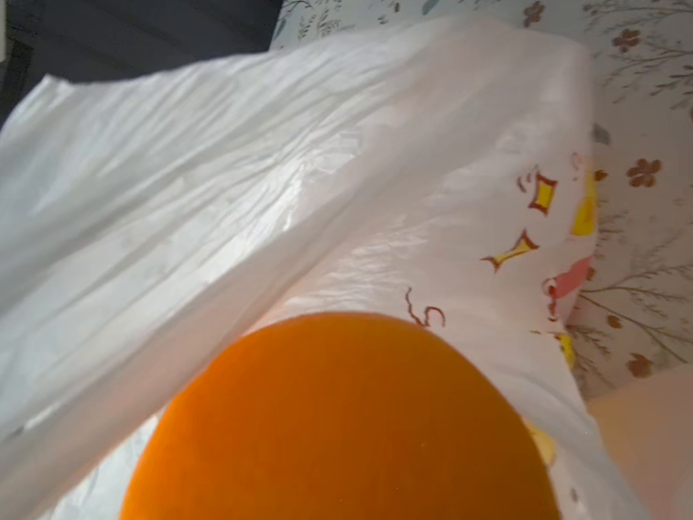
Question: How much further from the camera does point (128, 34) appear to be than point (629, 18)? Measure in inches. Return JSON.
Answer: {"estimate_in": 12.4}

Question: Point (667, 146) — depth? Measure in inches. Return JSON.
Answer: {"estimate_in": 10.0}

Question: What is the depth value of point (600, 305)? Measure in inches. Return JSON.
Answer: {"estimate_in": 10.5}

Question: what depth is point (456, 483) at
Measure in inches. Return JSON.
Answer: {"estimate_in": 2.6}

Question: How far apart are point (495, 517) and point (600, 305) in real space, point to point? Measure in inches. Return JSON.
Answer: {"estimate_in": 9.4}

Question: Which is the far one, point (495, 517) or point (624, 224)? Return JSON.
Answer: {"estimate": "point (624, 224)"}

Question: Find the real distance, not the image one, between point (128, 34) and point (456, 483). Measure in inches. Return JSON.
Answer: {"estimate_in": 26.7}

